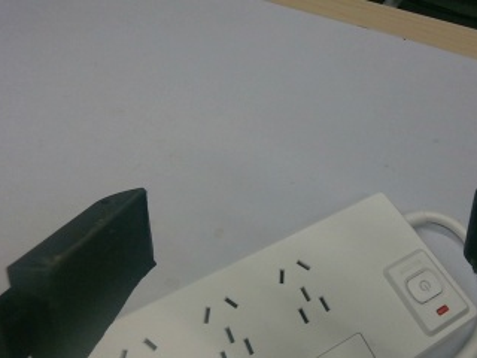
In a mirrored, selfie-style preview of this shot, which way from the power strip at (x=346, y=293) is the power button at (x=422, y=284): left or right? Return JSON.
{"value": "left"}
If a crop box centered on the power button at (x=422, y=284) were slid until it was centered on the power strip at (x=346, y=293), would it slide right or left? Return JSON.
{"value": "left"}
